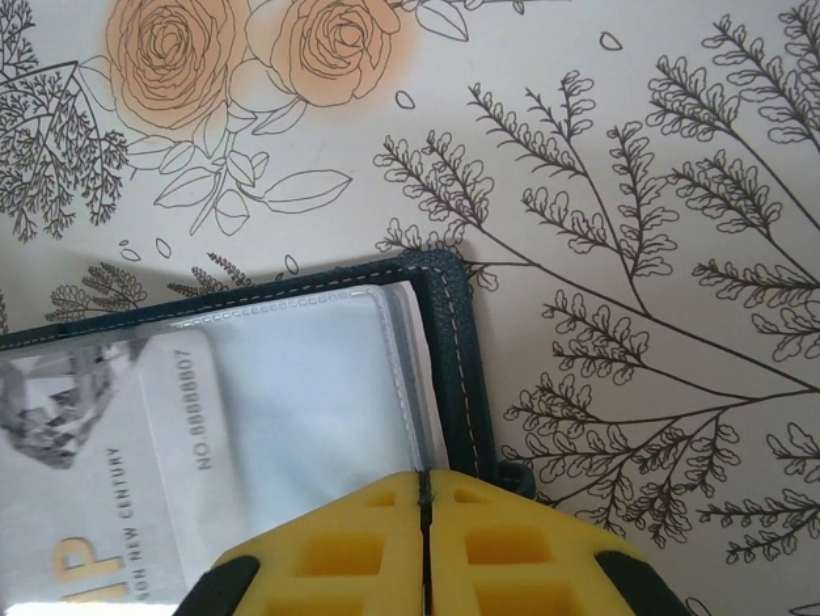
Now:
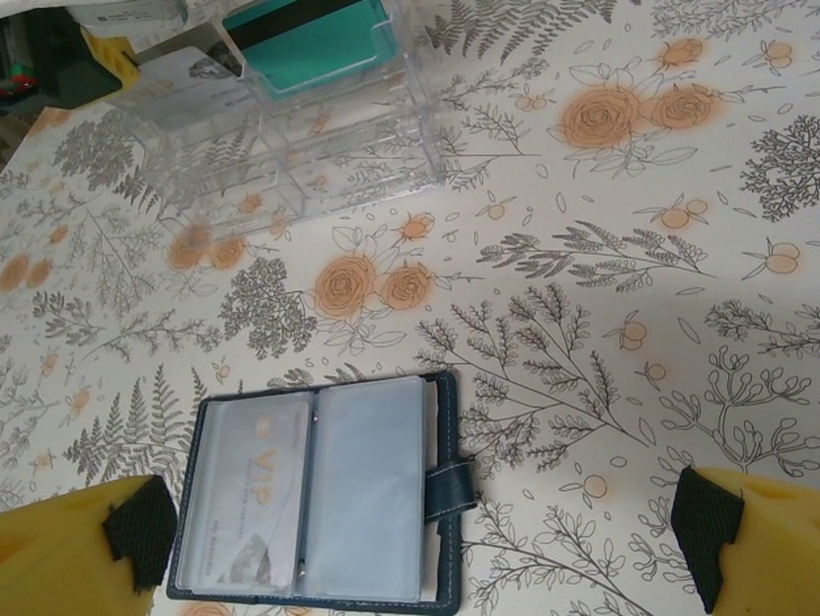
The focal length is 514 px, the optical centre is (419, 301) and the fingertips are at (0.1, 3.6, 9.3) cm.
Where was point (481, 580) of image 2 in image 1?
out of view
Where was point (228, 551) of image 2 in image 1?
out of view
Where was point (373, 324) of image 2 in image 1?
[264, 150]
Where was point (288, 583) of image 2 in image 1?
out of view
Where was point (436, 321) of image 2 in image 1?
[431, 140]
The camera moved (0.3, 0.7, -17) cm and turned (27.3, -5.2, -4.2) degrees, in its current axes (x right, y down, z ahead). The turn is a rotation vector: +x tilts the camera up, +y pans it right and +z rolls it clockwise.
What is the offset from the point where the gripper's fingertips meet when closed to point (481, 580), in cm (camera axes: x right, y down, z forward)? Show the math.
Match in image 1: out of view, so can't triangulate
Estimated depth: about 21.1 cm
Right of the camera: about 2.6 cm
Down from the camera: about 11.6 cm
Offset = (right, down, depth) - fingertips = (2.6, 11.6, 21.1) - (0.1, 3.6, 9.3) = (2.5, 8.0, 11.8) cm
Between the fingers? no
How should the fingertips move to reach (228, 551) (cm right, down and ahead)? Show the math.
Match in image 1: out of view, so can't triangulate
Estimated depth: about 24.9 cm
Right of the camera: about -9.4 cm
Down from the camera: about 12.3 cm
Offset = (right, down, depth) - fingertips = (-9.4, 12.3, 24.9) - (0.1, 3.6, 9.3) = (-9.5, 8.7, 15.6) cm
Between the fingers? no
